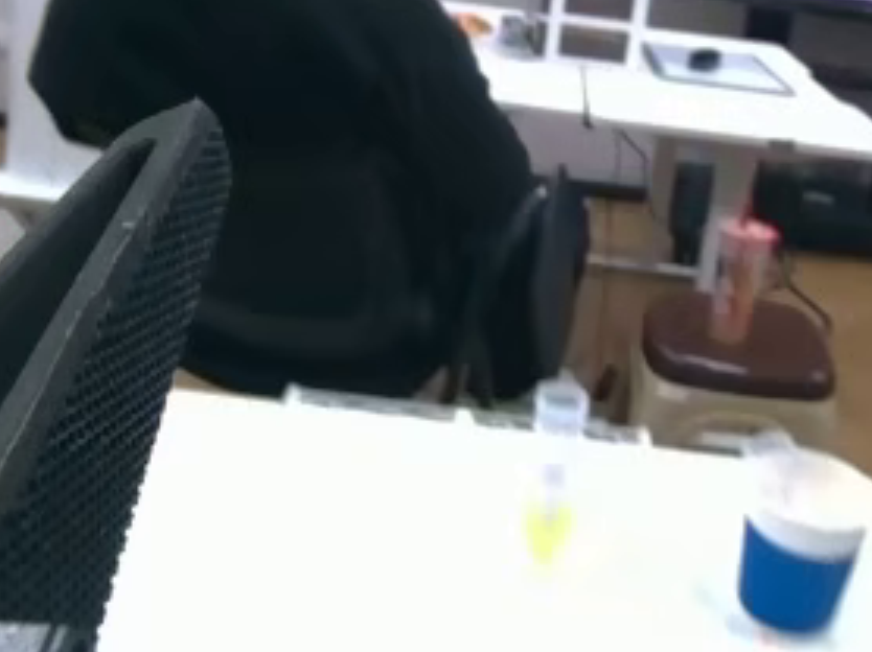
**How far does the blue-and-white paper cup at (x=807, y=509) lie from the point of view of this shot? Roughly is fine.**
0.58 m

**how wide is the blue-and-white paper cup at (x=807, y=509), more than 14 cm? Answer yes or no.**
No

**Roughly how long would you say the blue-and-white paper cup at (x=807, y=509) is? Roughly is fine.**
0.10 m

